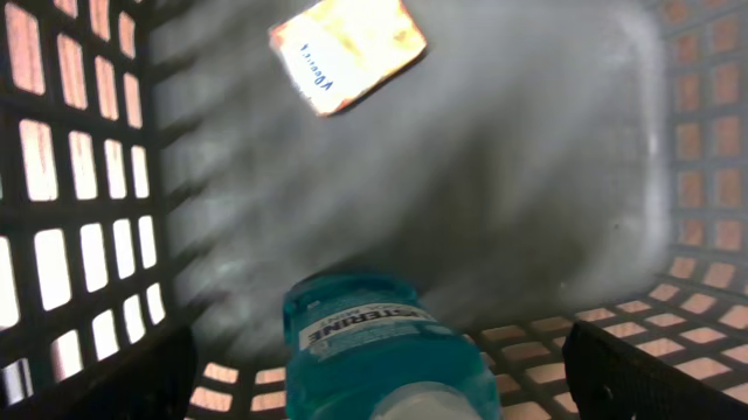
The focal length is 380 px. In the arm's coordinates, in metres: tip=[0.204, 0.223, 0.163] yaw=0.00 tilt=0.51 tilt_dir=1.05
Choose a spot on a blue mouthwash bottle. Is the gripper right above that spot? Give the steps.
Blue mouthwash bottle: at (382, 366)
Where the gripper would land: (310, 260)
Gap right in the image ≈ 0.008 m
Gap up in the image ≈ -0.014 m
Image right, in the arm's axes = (cos(yaw), sin(yaw)) = (cos(0.00), sin(0.00)) = (1.000, 0.000)
Image up, in the arm's axes = (-sin(yaw), cos(yaw)) = (0.000, 1.000)
Move = gap right · image right + gap up · image up = 0.008 · (1.000, 0.000) + (-0.014) · (0.000, 1.000) = (0.008, -0.014) m
Goal = tip + move = (0.204, 0.223) + (0.008, -0.014) = (0.212, 0.209) m
Distance to move = √(0.008² + (-0.014)²) = 0.016 m
Lined up (within 0.02 m)? 0.016 < 0.02, so yes
